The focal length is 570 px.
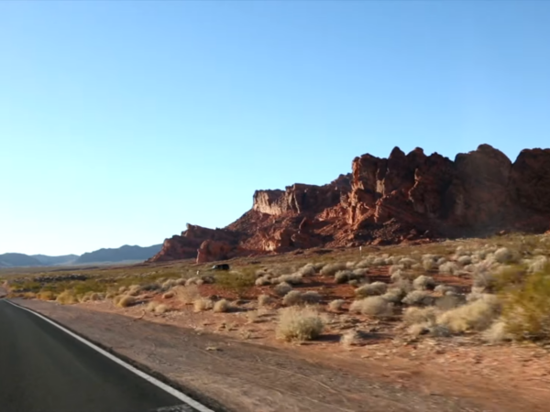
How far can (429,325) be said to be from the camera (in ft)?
44.4

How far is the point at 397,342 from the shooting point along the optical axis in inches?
506

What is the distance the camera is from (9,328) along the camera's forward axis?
821 inches

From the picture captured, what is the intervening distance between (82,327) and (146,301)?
1068 cm

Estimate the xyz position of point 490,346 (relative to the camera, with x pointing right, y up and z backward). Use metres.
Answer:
(4.24, -2.77, -11.35)

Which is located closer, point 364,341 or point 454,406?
point 454,406

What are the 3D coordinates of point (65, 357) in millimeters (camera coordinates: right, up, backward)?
(-4811, -3486, -12899)

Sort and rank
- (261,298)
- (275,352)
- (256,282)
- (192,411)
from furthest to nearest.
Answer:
1. (256,282)
2. (261,298)
3. (275,352)
4. (192,411)

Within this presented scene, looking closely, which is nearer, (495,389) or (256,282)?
(495,389)

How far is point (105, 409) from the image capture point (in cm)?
790

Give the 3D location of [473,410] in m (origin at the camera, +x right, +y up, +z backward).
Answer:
(2.52, -2.61, -7.35)

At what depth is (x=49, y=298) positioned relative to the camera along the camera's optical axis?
2061 inches

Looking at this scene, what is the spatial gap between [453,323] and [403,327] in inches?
64.5

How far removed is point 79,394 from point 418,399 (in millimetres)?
5204

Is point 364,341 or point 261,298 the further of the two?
point 261,298

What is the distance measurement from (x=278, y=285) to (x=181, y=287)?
635 centimetres

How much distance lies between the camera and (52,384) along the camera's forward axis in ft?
32.4

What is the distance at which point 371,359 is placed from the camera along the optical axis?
11.5 m

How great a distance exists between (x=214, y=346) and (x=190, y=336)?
2557 mm

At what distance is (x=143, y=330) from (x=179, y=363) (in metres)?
6.85

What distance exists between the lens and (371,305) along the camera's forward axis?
16757mm

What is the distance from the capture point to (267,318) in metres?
18.6

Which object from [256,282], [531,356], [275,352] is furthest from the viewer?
[256,282]
